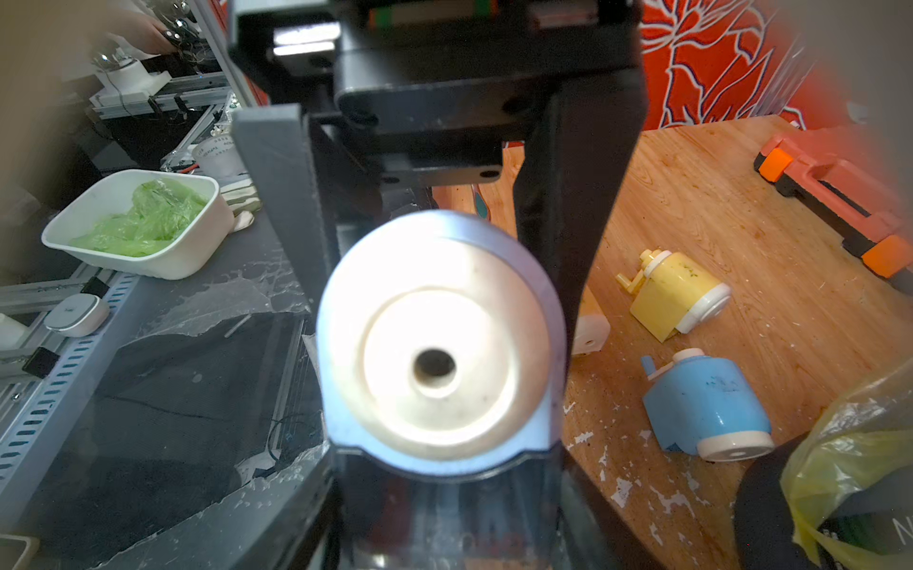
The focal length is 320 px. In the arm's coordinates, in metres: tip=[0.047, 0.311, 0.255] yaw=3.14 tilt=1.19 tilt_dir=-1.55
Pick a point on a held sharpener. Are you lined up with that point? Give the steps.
Held sharpener: pixel (437, 340)
Spot straight below the gripper: (448, 460)
Error right in the image ≈ 0.001 m
Error up in the image ≈ 0.006 m
Image right, in the arm's axes = (cos(yaw), sin(yaw)) = (cos(3.14), sin(3.14)) = (-1.000, 0.002)
Image up, in the arm's axes = (-sin(yaw), cos(yaw)) = (-0.002, -1.000)
Move = error right × image right + error up × image up = 0.001 × (-1.000, 0.002) + 0.006 × (-0.002, -1.000) = (-0.001, -0.006) m
New position = tip + move = (0.047, 0.311) + (-0.001, -0.006) = (0.046, 0.305) m
Distance to move = √((-0.001)² + (-0.006)²) = 0.006 m
Lined up (within 0.02 m)? 0.006 < 0.02, so yes
